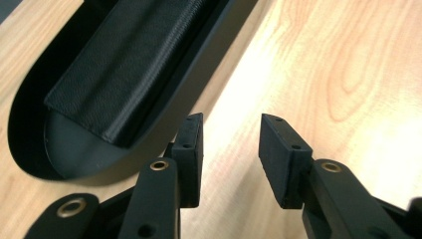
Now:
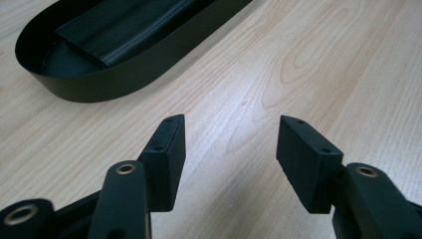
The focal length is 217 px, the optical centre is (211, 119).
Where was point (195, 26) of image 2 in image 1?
[203, 63]
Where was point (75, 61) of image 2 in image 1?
[76, 129]
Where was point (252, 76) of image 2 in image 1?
[290, 116]
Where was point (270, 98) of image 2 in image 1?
[322, 148]
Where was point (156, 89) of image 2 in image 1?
hidden
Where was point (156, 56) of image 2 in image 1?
[167, 121]
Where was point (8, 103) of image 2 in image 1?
[24, 197]
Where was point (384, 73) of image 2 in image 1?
out of view
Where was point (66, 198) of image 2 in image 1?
out of view
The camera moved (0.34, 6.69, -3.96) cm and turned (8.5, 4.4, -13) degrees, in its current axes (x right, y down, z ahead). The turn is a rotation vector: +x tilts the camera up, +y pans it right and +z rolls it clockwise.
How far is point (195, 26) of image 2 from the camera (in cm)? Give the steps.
Match in image 1: (203, 63)
Lens distortion: small
Corrected for the turn = (203, 63) rotated by (-8.5, -4.4, 13) degrees = (196, 94)
Parallax in y = 94 − 26 = 68 px
Pixels from centre = 94 − 119 = -25 px
Depth = (focal length × move down − pixels from centre × move ahead) / parallax = (217 × 6.69 − (-25) × (-3.96)) / 68 = (1451.73 − 99) / 68 = 1352.73 / 68 = 19.9 cm
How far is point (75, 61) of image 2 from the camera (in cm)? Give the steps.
Match in image 1: (76, 129)
Lens distortion: small
Corrected for the turn = (76, 129) rotated by (-8.5, -4.4, 13) degrees = (48, 128)
Parallax in y = 128 − 61 = 67 px
Pixels from centre = 128 − 119 = 9 px
Depth = (focal length × move down − pixels from centre × move ahead) / parallax = (217 × 6.69 − 9 × (-3.96)) / 67 = (1451.73 − (-35.64)) / 67 = 1487.37 / 67 = 22.2 cm
